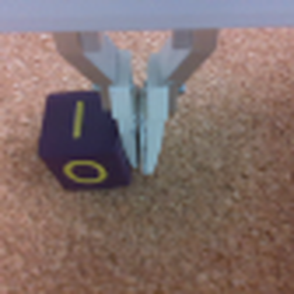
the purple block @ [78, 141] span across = 3 centimetres
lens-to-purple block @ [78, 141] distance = 15 centimetres
